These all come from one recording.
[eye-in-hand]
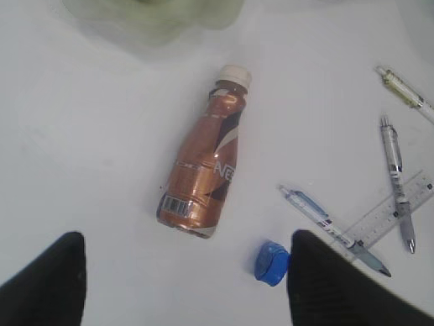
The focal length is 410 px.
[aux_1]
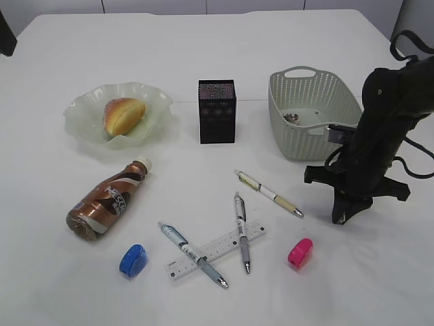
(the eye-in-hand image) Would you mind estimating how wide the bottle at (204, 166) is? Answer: about 52 mm
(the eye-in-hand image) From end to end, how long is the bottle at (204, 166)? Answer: about 161 mm
